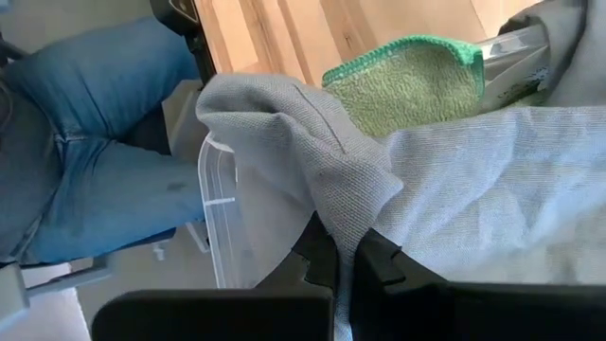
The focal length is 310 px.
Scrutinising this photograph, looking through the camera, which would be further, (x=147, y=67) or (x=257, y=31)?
(x=147, y=67)

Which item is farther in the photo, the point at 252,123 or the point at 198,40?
the point at 198,40

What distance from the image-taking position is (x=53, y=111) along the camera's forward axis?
2.274 ft

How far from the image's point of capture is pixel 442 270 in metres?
0.159

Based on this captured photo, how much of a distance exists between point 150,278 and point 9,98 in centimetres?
87.9

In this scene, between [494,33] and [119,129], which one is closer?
[494,33]

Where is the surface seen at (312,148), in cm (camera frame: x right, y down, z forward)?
(0.2, -0.8, 9.5)

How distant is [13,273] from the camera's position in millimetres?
582

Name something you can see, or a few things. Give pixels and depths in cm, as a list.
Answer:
- grey towel [311, 157]: 9.5 cm

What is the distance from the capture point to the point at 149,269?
4.164 feet

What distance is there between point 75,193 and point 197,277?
66.3 centimetres

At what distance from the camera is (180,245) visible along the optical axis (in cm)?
123.1

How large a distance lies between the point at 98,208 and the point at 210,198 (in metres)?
0.602

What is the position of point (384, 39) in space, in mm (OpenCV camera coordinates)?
(80, -136, 310)

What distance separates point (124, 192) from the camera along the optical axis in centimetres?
66.9

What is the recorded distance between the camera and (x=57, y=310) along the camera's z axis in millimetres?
1264

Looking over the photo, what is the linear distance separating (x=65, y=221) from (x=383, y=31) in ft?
2.380

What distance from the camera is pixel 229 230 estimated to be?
20.4 cm
